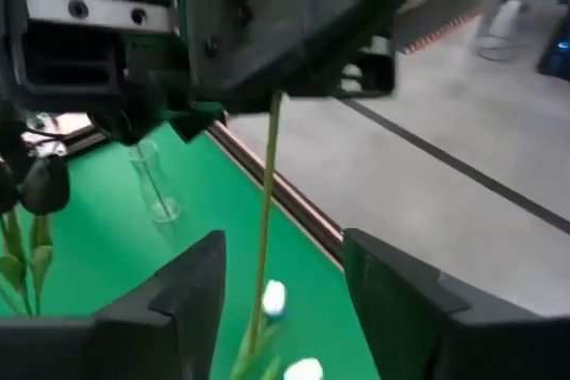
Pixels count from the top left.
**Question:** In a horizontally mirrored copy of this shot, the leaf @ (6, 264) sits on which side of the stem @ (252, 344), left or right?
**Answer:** right

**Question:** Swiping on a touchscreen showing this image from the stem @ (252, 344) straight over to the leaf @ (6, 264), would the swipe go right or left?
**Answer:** left

